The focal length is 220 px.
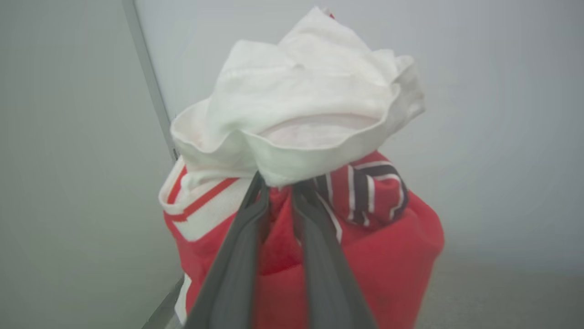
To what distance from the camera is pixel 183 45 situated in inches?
21.96

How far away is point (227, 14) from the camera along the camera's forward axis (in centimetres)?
49.2

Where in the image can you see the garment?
(388,256)

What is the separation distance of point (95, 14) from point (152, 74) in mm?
159

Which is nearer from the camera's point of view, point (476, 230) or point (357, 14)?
point (357, 14)

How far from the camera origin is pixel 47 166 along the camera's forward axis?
1.238 ft

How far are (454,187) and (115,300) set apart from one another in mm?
822

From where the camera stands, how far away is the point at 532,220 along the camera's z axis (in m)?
0.45

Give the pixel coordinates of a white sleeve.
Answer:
[310, 100]

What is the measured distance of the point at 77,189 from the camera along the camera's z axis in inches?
16.81

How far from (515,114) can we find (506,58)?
10.2cm

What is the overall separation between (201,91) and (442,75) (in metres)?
0.55

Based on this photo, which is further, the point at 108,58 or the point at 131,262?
the point at 131,262

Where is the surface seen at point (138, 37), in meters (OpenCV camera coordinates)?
(-0.368, -0.289, 0.524)

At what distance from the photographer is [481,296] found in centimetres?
32.9

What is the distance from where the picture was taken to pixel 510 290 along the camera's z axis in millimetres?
336

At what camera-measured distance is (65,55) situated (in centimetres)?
39.4

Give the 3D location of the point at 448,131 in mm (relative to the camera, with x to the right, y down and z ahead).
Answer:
(316, -52, 438)

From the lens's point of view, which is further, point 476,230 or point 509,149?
point 476,230
